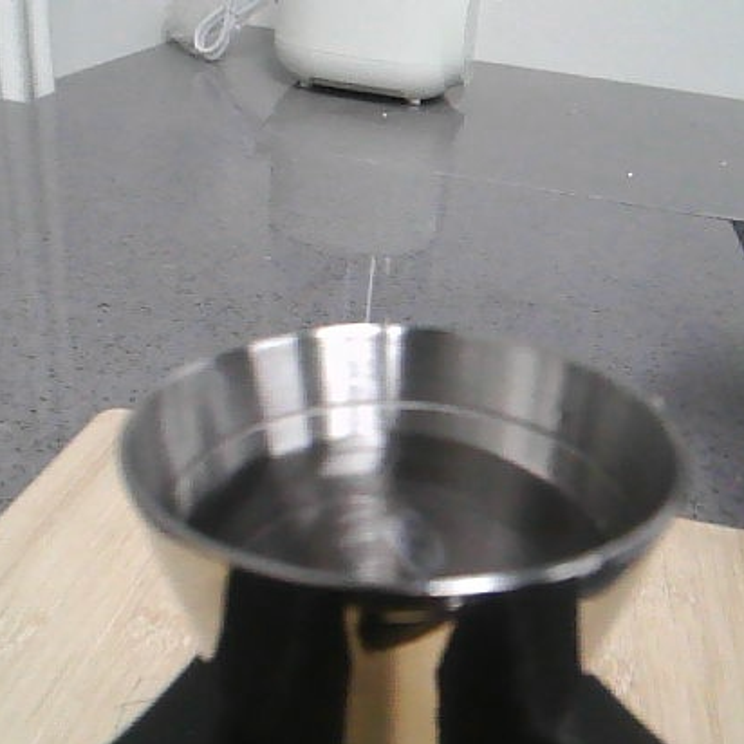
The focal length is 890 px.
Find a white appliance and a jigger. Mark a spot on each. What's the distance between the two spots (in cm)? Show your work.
White appliance: at (372, 40), depth ~ 90.4 cm
Jigger: at (396, 544), depth ~ 9.1 cm
Difference in the image plane ~ 37.6 cm
Depth difference = 90.4 - 9.1 = 81.3 cm
Total distance = sqrt(difference in the image plane**2 + depth difference**2) = sqrt(37.6**2 + 81.3**2) = 89.6 cm
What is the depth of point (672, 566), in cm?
29.7
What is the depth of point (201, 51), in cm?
101.1
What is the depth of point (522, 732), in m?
0.070
